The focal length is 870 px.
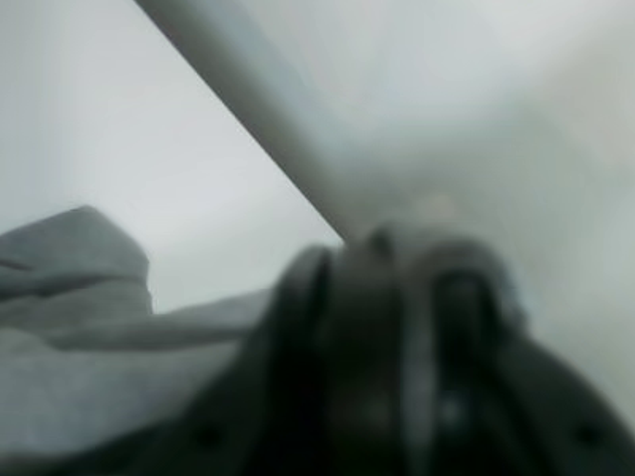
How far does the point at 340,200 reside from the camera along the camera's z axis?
2.083 feet

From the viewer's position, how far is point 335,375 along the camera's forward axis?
0.092 m

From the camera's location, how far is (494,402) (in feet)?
0.293

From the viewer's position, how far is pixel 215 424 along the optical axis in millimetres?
87
